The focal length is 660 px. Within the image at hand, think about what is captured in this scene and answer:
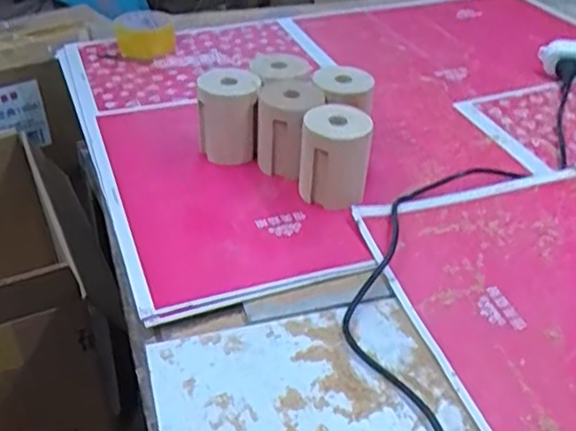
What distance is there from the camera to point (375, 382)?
593mm

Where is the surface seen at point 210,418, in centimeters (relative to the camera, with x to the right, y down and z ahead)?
(-6.5, 17.0, 55.4)

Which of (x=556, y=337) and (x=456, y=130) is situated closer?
(x=556, y=337)

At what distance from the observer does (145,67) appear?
3.570 feet

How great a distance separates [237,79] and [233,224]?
180 millimetres

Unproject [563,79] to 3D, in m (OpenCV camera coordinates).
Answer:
(0.436, -0.215, 1.037)

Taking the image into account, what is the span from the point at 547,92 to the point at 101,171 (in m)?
0.678

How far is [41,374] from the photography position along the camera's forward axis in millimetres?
884

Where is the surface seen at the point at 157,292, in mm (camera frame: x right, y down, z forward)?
(-128, 76, 651)

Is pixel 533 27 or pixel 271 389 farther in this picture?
pixel 533 27

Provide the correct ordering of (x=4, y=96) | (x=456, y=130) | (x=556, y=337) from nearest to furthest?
(x=556, y=337) → (x=456, y=130) → (x=4, y=96)

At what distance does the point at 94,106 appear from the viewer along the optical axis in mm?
944

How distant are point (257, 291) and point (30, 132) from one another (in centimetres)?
100.8

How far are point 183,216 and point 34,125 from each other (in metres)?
0.880

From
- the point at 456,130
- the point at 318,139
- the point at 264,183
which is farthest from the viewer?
the point at 456,130

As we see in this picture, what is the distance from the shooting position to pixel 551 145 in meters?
0.897

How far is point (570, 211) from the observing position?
78.3 centimetres

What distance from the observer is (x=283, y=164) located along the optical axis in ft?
2.656

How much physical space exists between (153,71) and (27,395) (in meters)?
0.527

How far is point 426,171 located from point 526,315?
0.835ft

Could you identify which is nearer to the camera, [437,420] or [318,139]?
[437,420]

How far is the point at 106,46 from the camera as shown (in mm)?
1168

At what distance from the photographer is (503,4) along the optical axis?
4.276ft
